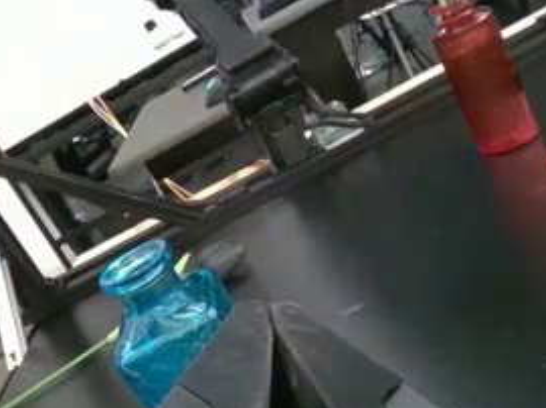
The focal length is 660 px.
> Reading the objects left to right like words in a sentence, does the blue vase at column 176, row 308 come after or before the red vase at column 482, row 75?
before
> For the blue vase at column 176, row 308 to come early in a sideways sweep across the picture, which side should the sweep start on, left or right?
left
